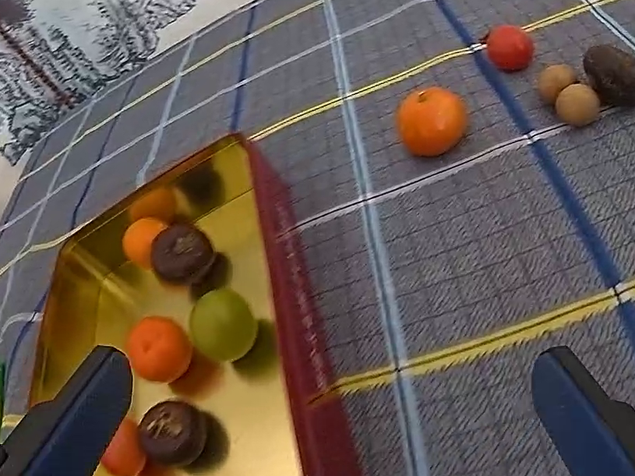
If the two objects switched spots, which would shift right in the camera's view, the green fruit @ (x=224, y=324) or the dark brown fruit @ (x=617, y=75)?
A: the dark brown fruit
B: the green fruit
B
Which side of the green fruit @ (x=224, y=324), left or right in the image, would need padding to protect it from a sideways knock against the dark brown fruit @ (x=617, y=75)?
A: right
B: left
A
